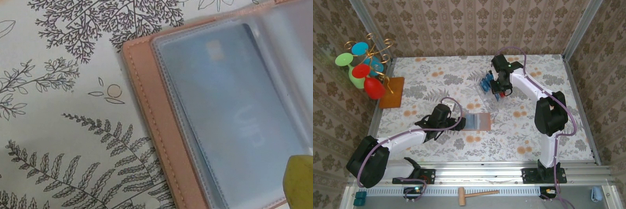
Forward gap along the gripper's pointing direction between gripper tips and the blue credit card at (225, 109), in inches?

About 2.5 inches

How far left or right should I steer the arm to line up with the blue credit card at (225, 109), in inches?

Right 2.0 inches

